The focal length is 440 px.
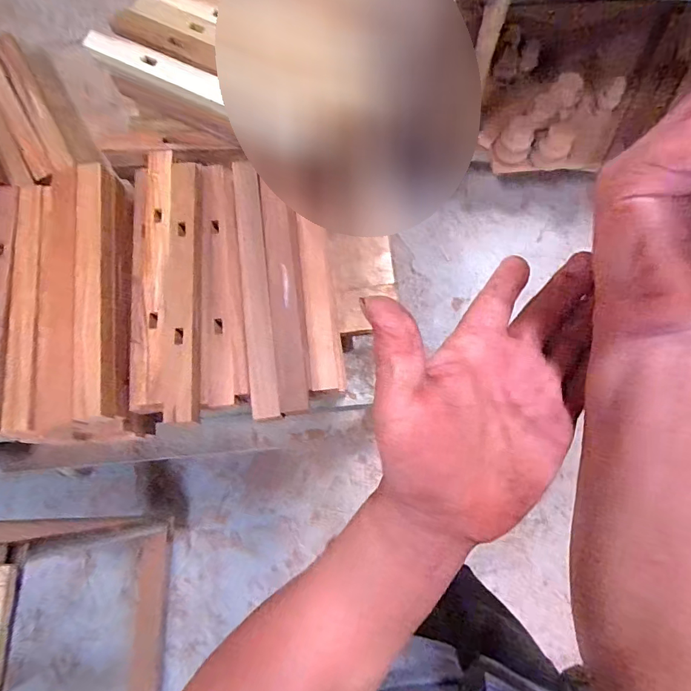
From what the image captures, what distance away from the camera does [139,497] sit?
1.322 metres

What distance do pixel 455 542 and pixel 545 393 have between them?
0.089 meters

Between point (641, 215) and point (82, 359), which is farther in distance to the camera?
point (82, 359)

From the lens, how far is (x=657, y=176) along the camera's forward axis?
0.165 meters

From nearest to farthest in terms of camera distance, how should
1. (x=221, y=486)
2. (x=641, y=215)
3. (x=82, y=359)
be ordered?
(x=641, y=215)
(x=82, y=359)
(x=221, y=486)

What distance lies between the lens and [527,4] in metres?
1.267

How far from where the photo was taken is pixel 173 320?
1.618ft

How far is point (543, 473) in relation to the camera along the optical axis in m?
0.224

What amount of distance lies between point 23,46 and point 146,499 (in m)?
1.144

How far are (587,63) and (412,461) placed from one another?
164.6 centimetres

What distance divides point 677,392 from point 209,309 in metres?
0.456

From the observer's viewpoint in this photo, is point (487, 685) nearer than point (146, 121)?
Yes

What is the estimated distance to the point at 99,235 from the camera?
536mm

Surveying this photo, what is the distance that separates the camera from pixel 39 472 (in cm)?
111.2

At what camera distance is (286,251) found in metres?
0.513

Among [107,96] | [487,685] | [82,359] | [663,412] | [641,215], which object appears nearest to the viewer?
[641,215]

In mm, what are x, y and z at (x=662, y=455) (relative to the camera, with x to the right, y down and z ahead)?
(148, 52, 205)

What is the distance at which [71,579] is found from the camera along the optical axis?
115.8 centimetres

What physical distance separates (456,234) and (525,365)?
133.7 centimetres

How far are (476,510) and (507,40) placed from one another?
155.8 cm

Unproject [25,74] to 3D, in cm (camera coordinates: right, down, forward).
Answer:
(-54.4, -46.1, 74.6)

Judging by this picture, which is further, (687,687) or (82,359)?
(82,359)

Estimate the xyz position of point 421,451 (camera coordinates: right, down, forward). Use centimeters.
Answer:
(3.5, 4.9, 20.3)
